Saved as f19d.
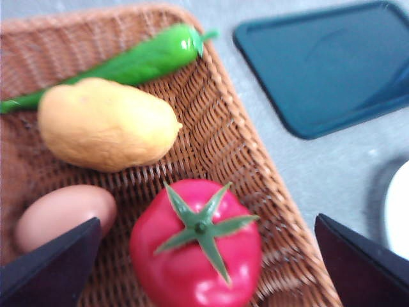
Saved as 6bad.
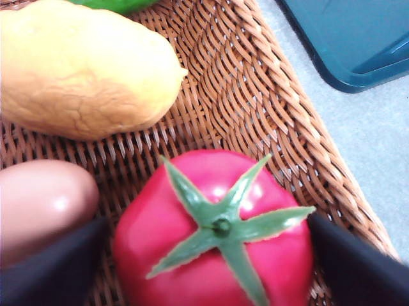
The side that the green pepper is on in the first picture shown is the left.
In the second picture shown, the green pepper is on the left.
